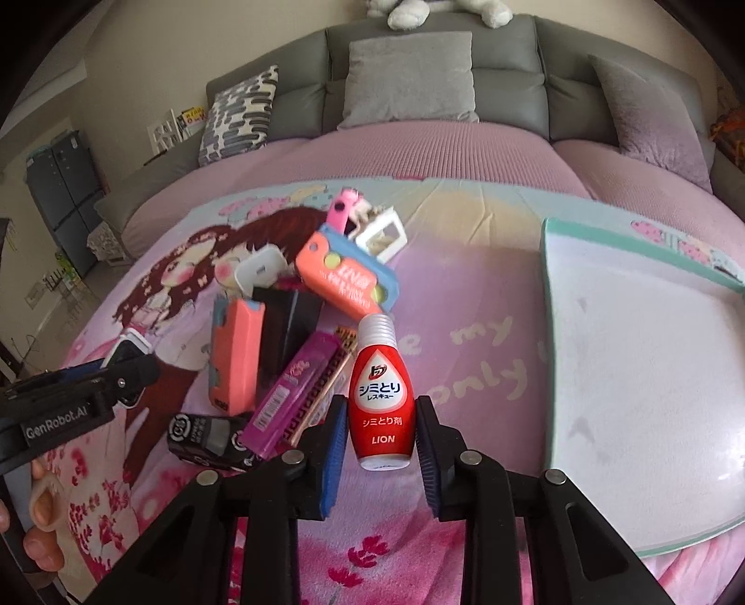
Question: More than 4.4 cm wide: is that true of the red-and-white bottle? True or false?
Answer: False

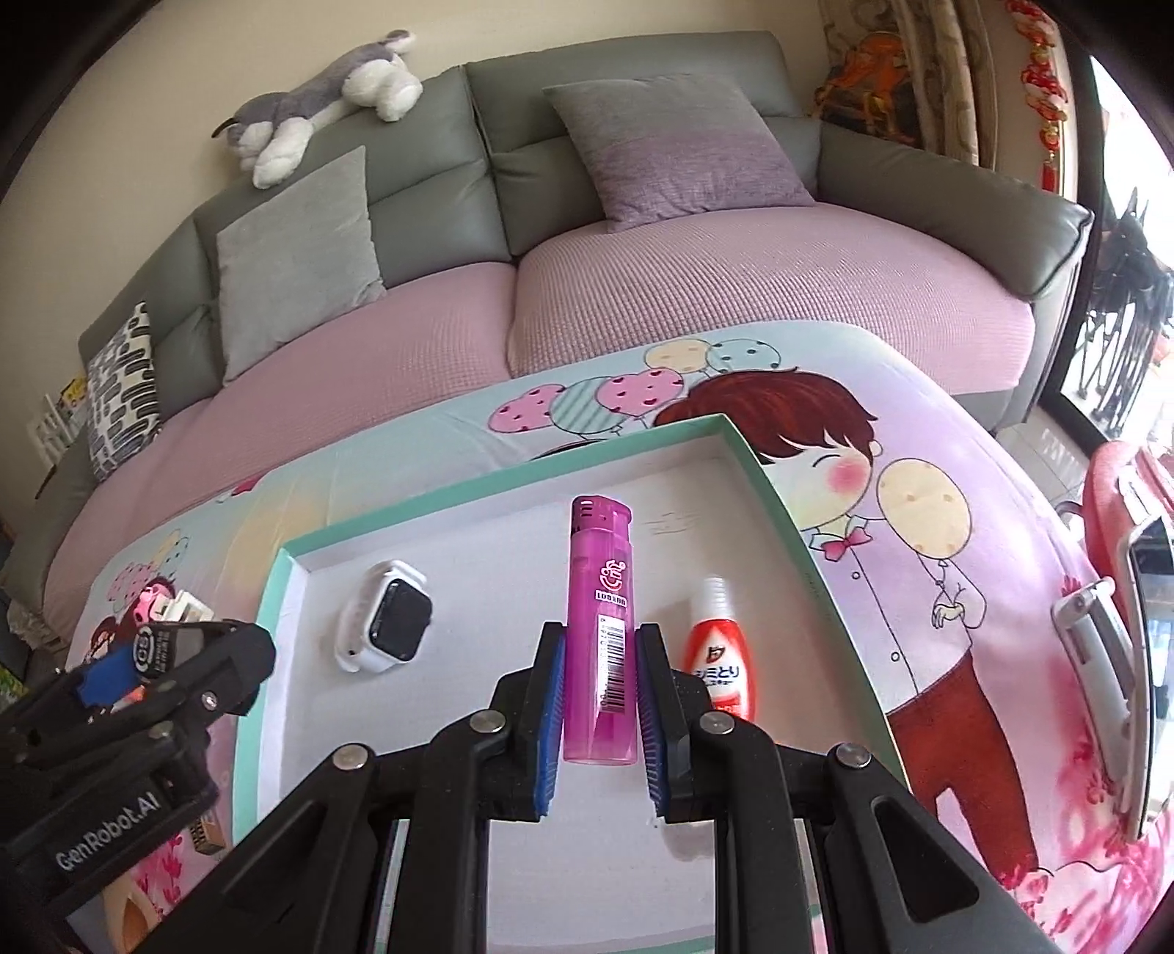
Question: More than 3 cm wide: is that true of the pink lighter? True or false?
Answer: False

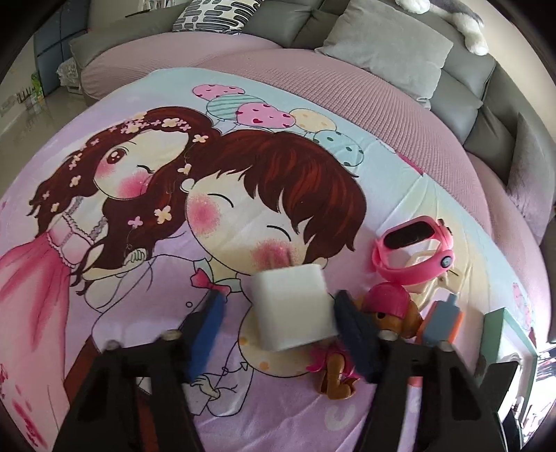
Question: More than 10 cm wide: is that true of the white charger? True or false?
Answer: False

